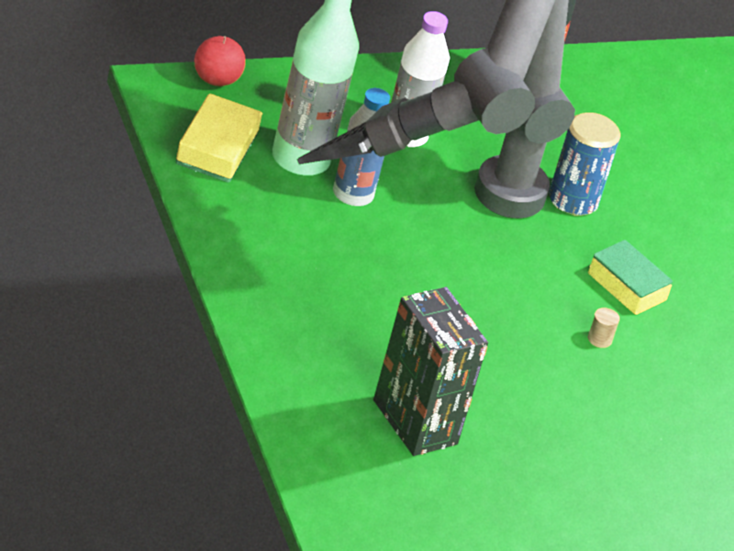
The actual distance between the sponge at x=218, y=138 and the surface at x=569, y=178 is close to 45cm.
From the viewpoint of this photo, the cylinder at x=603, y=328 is 405cm away.
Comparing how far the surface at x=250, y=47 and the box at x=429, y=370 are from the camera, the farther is the surface at x=250, y=47.
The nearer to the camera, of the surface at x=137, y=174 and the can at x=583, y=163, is the can at x=583, y=163.
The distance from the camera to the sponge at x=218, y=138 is 417cm.
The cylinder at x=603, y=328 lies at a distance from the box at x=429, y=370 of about 34cm.
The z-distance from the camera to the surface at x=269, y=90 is 432cm.
